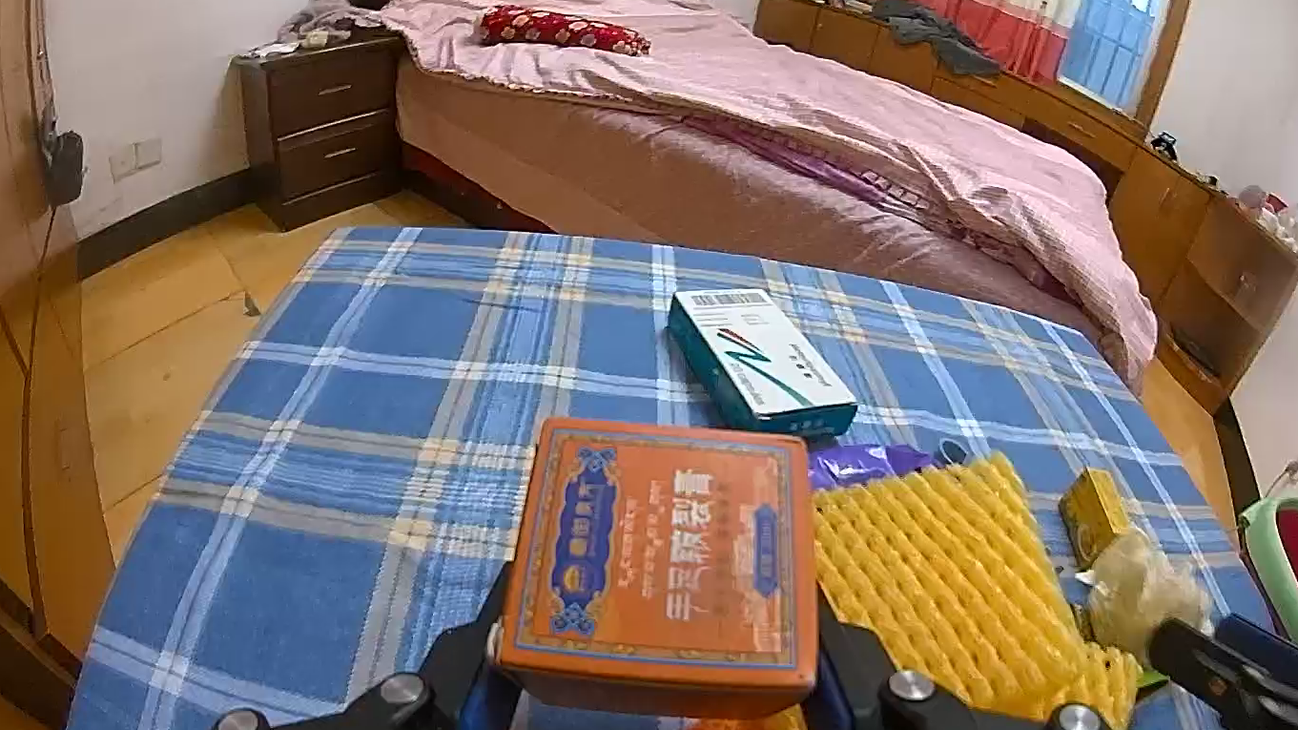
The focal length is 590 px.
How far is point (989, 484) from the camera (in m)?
0.146
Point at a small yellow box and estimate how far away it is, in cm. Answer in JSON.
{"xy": [1091, 508], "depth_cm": 21.0}
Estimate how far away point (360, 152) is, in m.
1.389
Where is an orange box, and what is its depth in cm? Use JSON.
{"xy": [662, 589], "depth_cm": 8.2}
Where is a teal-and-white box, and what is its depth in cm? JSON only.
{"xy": [752, 361], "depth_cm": 23.5}
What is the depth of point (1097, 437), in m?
0.283
